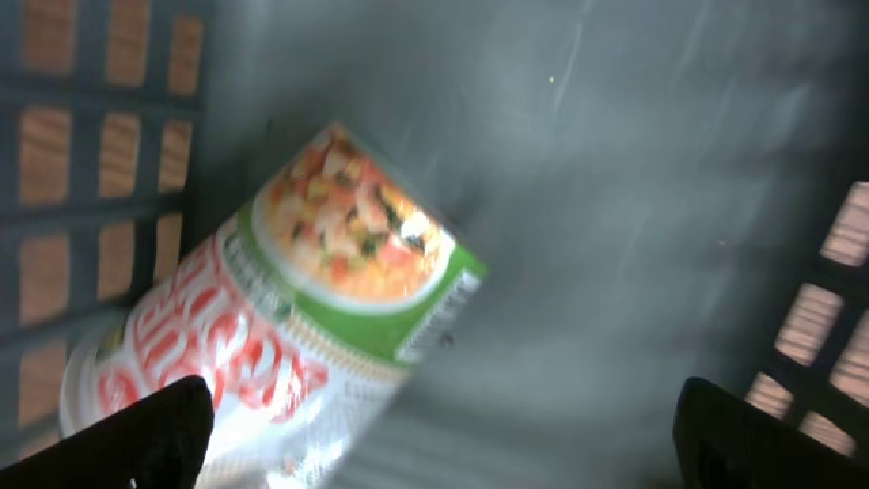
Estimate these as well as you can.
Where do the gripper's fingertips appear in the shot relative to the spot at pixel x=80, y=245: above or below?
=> below
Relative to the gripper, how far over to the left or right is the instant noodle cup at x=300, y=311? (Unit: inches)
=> left by 1.4 in
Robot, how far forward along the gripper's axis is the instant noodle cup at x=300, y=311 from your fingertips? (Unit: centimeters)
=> 2.8 cm
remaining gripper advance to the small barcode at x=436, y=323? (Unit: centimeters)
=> 3.8 cm
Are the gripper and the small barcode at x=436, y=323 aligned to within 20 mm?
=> yes
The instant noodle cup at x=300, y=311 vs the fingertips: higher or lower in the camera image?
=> higher
